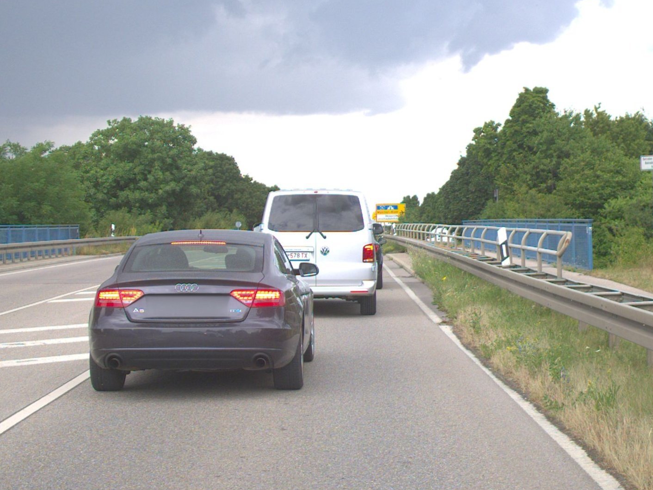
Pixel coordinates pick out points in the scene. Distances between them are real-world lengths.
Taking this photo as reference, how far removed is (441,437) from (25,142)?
61723 mm

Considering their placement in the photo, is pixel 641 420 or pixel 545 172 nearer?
pixel 641 420

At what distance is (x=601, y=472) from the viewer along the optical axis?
9316 mm

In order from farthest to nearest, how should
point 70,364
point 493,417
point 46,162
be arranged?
point 46,162
point 70,364
point 493,417

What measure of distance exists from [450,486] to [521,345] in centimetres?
747

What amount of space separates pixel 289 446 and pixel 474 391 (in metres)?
3.56

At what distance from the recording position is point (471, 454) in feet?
33.2

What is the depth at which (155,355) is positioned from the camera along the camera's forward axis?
1288cm

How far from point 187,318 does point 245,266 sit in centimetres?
72

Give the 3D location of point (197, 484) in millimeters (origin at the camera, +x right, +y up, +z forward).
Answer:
(-731, -1344, 9001)

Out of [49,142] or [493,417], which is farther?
[49,142]

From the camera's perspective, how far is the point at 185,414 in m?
12.3

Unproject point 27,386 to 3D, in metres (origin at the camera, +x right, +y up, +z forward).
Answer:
(-2.70, -1.27, 14.41)

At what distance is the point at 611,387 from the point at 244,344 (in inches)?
117

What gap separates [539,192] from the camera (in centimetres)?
7093

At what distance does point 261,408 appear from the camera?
41.2 feet

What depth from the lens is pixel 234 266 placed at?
13166 mm

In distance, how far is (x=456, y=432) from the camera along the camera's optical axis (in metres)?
11.1

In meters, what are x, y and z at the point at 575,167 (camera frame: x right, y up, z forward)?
(11.03, 3.39, 69.82)

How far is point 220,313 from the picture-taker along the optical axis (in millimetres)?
12966

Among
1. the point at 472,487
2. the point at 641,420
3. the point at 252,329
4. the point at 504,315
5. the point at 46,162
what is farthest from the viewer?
the point at 46,162

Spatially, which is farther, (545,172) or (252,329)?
(545,172)

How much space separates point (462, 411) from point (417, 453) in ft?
6.78
